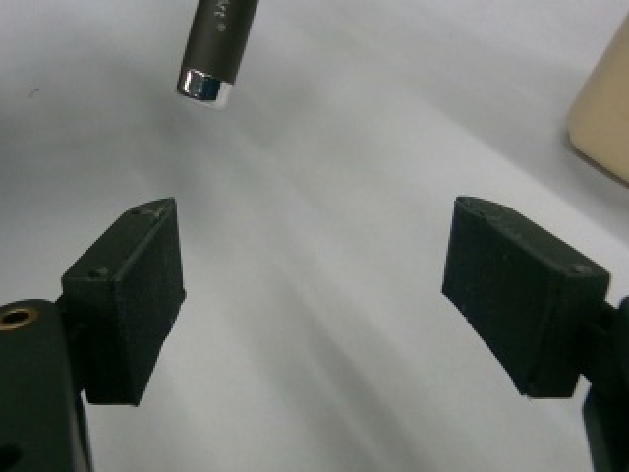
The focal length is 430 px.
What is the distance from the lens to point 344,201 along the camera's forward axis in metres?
0.20

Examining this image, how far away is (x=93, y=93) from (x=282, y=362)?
0.20 metres

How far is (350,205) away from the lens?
0.654 ft

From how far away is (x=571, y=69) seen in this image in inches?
10.32

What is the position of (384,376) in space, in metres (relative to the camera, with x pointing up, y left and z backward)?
(-0.050, -0.025, -0.155)

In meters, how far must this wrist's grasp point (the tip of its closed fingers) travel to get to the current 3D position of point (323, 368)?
0.06

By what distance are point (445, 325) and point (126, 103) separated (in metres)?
0.20

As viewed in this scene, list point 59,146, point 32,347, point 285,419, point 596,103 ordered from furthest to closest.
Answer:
point 59,146, point 596,103, point 285,419, point 32,347

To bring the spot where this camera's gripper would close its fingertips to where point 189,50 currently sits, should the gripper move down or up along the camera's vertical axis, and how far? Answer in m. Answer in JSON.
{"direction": "up", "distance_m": 0.067}

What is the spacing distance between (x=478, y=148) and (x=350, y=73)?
88 mm

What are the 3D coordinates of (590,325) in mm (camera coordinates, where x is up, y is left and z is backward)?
(-15, -47, -76)

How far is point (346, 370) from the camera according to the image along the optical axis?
15.6 centimetres

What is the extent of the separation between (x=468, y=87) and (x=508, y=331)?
0.20m

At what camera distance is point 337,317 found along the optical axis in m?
0.17

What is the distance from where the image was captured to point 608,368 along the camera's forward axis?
0.235 ft

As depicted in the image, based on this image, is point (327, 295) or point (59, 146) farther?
point (59, 146)

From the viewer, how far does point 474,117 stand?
23.6 cm

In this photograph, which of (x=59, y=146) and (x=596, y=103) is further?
(x=59, y=146)

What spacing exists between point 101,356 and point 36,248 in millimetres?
140

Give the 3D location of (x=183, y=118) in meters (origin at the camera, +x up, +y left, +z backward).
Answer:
(0.065, 0.072, -0.231)

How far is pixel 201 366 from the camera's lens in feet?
0.51

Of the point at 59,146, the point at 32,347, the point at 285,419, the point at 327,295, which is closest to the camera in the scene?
the point at 32,347

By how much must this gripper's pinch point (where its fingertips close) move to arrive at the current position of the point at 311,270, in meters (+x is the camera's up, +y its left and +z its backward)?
(-0.008, 0.002, -0.066)

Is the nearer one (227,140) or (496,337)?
(496,337)

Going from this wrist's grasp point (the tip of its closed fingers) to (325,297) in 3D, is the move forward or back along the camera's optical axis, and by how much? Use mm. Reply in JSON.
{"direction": "forward", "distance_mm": 59}

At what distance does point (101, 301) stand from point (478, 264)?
2.99 inches

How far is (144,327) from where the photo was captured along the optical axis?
0.258 feet
